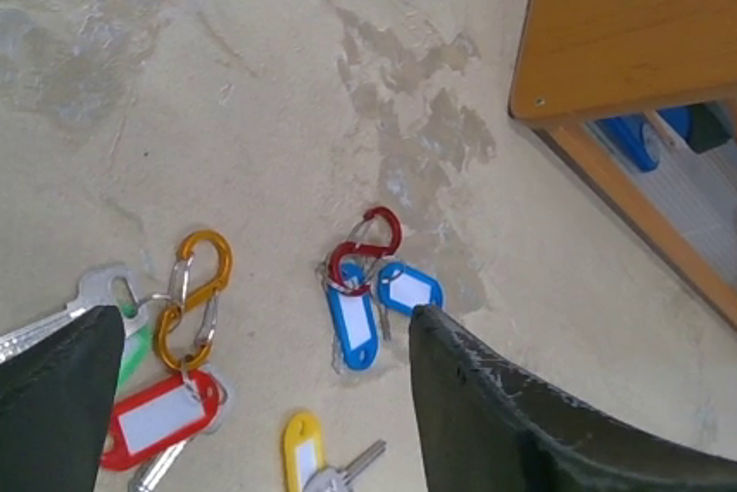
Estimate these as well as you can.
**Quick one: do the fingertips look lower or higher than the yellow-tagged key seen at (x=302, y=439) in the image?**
Higher.

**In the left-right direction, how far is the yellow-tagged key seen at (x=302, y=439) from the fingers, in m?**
Right 0.009 m.

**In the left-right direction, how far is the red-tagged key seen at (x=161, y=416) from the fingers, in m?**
Left 0.041 m.

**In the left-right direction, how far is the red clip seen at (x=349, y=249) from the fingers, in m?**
Right 0.029 m.

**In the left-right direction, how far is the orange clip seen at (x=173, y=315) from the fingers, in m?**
Left 0.037 m.

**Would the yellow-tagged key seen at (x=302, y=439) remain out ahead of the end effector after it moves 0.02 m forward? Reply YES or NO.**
YES.

